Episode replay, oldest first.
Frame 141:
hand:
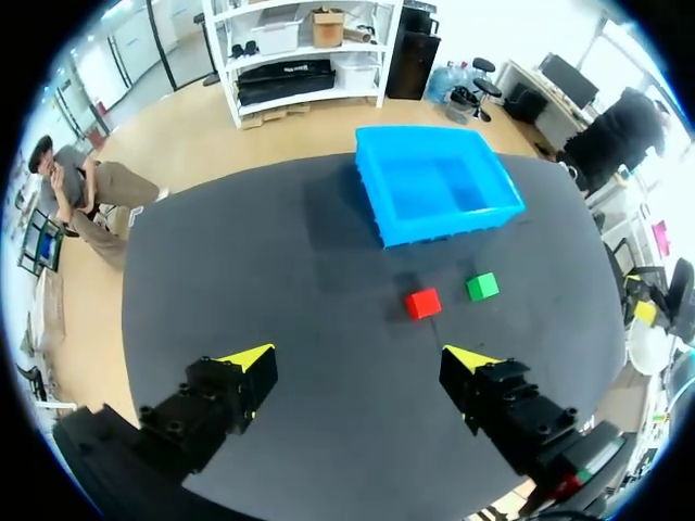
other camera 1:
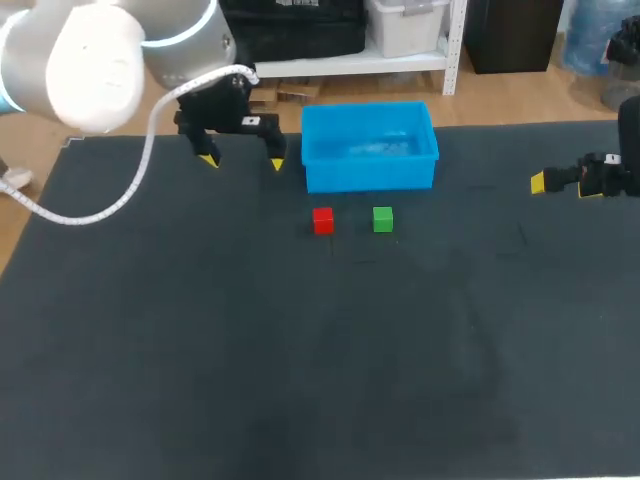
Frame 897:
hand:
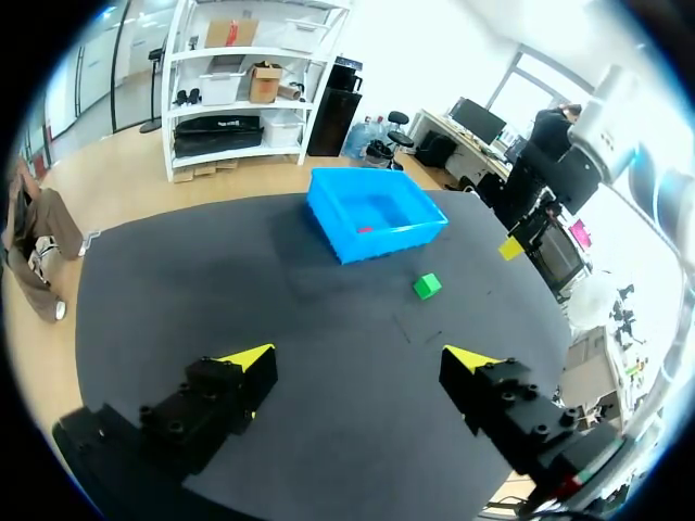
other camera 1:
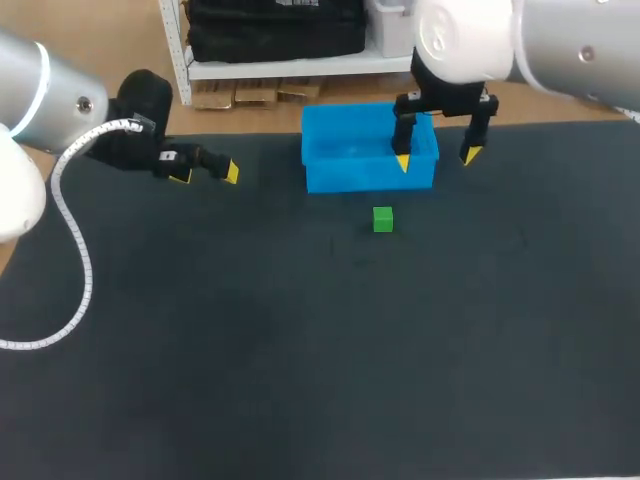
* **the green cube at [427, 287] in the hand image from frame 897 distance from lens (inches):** 14
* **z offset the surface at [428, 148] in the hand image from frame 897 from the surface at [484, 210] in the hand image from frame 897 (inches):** 69
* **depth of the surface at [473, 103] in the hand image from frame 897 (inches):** 74
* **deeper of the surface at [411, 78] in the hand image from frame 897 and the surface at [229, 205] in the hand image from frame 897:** surface at [411, 78] in the hand image from frame 897
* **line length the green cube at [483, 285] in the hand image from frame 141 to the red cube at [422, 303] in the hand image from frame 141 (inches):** 4
